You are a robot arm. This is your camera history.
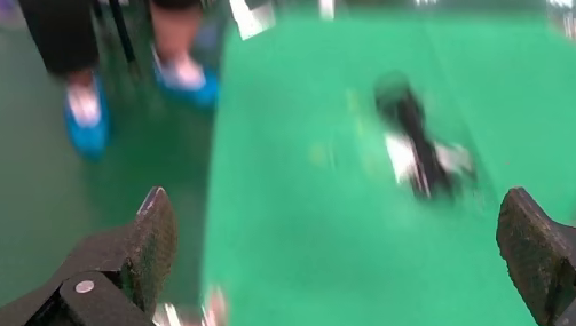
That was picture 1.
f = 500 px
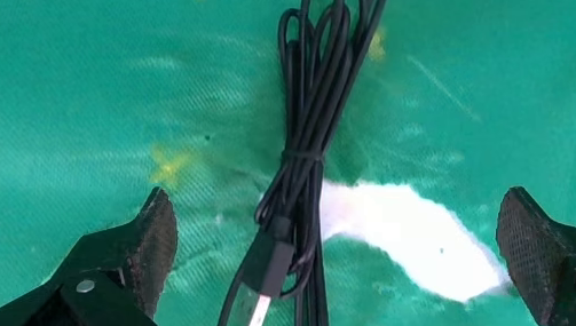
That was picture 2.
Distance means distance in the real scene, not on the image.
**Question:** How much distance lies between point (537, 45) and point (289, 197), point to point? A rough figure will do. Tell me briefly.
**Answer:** My estimate is 132 millimeters.

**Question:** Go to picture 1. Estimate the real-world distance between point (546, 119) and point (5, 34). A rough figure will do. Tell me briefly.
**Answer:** The distance is about 2070 millimeters.

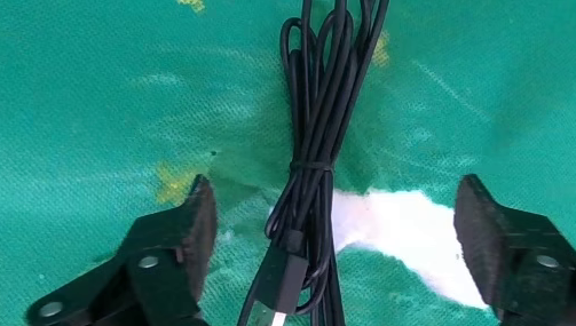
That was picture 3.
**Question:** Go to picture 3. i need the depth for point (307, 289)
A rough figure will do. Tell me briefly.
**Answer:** Roughly 182 millimeters.

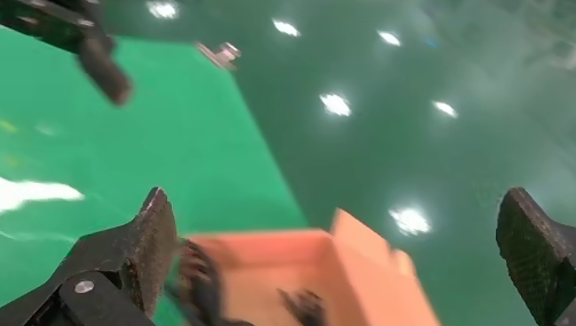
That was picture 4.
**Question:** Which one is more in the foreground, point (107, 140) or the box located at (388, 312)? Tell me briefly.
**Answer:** The box located at (388, 312) is nearer the lens.

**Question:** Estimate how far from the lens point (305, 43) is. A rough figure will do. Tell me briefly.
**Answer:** Roughly 2605 millimeters.

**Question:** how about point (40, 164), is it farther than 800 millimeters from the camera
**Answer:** no

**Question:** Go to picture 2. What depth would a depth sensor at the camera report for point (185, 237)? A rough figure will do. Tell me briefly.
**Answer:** 188 millimeters.

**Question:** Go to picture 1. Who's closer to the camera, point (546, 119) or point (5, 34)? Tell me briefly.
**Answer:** Point (546, 119), by the look of it.

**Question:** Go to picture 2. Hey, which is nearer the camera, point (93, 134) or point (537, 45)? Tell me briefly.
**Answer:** It looks like point (93, 134) is nearer.

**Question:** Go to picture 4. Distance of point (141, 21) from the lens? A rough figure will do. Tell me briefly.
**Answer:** 2300 millimeters or so.

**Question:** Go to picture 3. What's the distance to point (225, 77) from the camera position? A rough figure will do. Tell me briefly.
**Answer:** 188 millimeters from the camera.

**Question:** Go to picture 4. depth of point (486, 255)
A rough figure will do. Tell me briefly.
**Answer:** That's 1877 millimeters.

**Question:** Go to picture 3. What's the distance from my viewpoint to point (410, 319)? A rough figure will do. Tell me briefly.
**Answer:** Roughly 198 millimeters.

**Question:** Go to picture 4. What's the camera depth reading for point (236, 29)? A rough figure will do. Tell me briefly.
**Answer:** I'd estimate 2472 millimeters.

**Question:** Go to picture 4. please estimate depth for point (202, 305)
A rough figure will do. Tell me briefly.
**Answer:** Roughly 481 millimeters from the viewpoint.

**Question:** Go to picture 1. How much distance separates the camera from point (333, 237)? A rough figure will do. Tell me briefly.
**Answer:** Its depth is about 559 millimeters.

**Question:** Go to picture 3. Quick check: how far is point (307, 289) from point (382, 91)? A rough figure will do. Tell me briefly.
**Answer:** About 83 millimeters apart.

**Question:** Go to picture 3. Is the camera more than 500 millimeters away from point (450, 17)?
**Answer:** no

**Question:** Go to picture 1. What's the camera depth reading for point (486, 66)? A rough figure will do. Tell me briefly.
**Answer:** About 803 millimeters.

